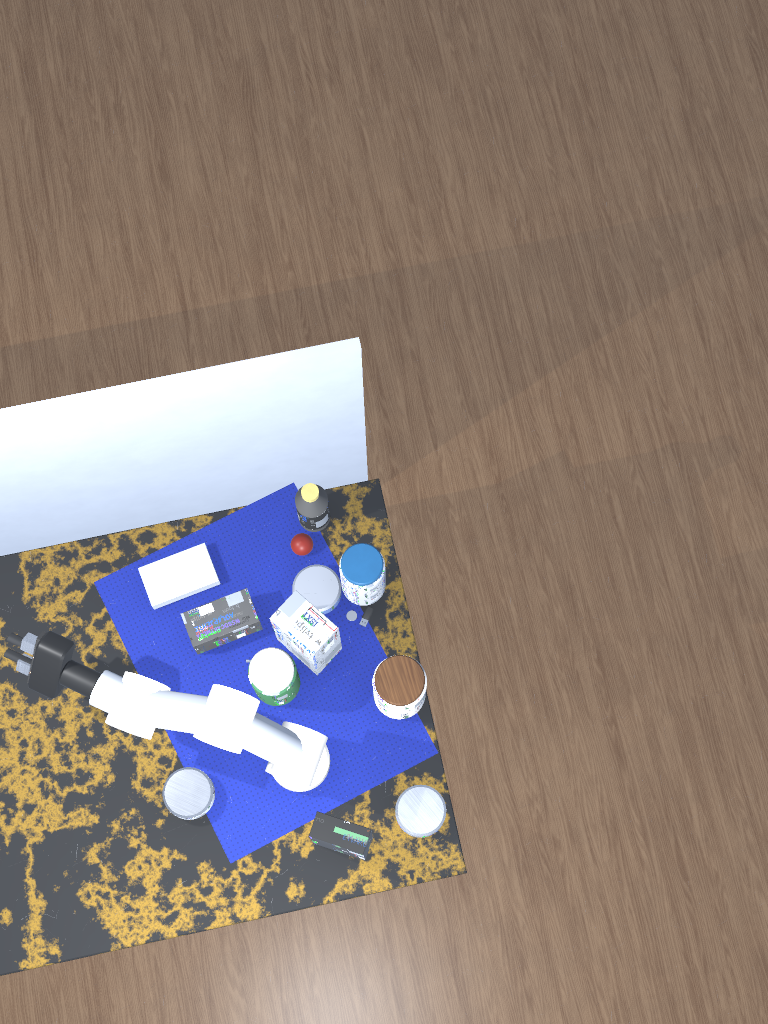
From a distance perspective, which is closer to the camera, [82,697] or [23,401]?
[82,697]

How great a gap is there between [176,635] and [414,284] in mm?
1306

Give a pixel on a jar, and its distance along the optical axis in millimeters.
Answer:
(274, 676), 2496 millimeters

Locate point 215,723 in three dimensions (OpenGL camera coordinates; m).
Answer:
(-0.256, -0.321, -2.310)

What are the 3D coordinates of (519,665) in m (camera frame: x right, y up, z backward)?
(0.300, -0.340, -3.370)

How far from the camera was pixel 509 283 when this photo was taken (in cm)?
362.5

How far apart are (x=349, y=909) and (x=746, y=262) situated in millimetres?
1766

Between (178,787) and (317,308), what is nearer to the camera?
(178,787)

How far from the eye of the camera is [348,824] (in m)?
2.390

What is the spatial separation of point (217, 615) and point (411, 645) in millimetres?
340

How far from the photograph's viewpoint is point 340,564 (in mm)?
2548

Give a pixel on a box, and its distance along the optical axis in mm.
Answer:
[306, 632], 2472 mm

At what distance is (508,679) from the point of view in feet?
11.030

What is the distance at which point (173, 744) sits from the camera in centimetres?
260.1

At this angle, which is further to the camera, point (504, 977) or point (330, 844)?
point (504, 977)

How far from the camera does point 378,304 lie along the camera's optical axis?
361.2 centimetres

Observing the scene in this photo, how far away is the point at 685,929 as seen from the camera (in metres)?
3.213

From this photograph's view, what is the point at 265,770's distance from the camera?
248.4cm

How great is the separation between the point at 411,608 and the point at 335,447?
48.2 cm
